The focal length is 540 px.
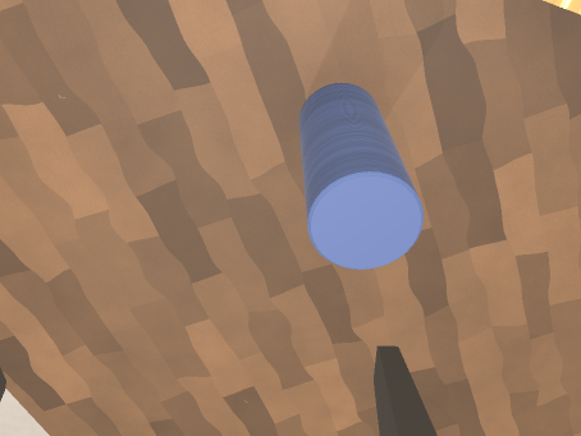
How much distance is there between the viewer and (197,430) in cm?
35.0

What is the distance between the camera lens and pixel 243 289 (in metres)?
0.29

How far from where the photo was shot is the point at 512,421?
353mm

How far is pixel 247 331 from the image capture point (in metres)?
0.31

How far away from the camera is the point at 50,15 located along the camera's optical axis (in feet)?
0.70

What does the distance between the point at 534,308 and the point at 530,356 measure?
3.8 centimetres

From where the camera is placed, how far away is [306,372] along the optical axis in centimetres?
32.5

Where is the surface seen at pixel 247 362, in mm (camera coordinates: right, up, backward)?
(-25, -84, -319)

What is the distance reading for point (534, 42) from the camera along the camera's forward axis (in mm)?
221

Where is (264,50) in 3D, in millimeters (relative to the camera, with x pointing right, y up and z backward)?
(-11, 70, -221)

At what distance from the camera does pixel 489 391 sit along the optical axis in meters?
0.34

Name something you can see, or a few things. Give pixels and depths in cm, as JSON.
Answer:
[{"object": "cylinder", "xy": [355, 180], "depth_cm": 15.9}]
